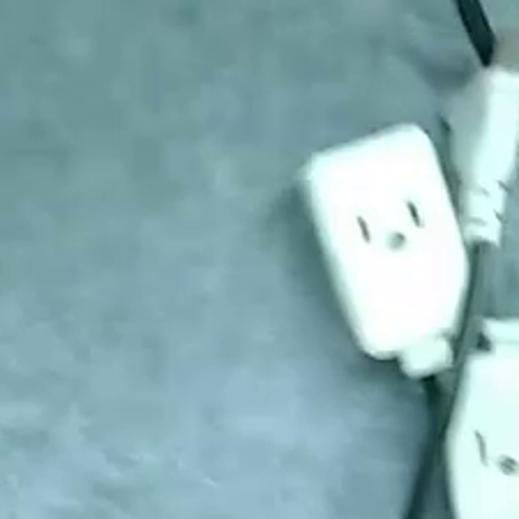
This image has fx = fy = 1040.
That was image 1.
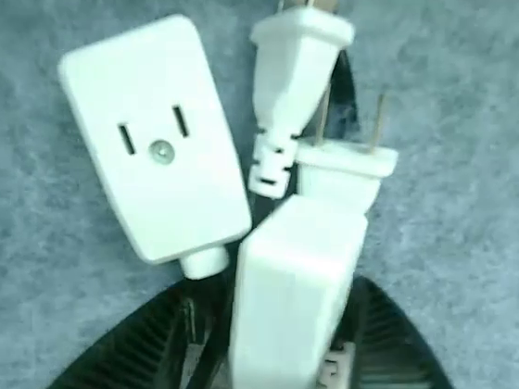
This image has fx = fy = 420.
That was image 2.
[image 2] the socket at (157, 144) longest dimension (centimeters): 5.5
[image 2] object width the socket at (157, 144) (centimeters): 2.9
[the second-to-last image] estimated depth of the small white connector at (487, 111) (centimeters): 23.9
